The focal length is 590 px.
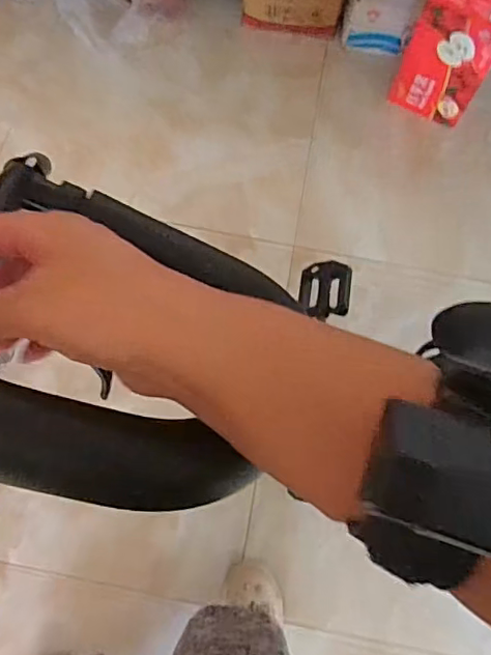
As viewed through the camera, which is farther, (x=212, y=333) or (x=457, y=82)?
(x=457, y=82)

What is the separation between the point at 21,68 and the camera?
1630 mm

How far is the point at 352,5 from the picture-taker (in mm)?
1553

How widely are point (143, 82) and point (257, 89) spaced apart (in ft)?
1.09

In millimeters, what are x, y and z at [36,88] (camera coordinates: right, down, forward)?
(-598, -683, 1614)

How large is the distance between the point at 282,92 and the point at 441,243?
2.044ft

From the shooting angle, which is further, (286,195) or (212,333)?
(286,195)

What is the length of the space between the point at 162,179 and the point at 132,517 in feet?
2.74

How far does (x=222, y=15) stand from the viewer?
1649mm

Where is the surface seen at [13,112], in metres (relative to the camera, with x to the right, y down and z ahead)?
(-0.644, -0.598, 1.574)

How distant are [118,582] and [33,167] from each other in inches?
32.32

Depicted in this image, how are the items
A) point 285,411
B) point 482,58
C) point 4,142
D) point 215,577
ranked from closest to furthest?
point 285,411 < point 215,577 < point 482,58 < point 4,142

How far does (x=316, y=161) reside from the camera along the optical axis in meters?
1.55

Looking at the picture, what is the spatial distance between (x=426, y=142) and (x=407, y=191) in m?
0.14

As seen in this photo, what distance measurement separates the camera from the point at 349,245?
1.45 meters

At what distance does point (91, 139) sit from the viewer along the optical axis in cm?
158.7

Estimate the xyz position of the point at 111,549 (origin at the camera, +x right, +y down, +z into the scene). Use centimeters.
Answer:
(-26.8, 43.7, 123.4)

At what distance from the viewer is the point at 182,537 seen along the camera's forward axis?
48.63 inches

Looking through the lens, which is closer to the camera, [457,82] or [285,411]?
[285,411]

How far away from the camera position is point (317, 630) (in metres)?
1.19

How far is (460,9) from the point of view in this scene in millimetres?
1279

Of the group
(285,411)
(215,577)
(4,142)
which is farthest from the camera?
(4,142)

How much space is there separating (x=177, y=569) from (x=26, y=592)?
0.955 ft
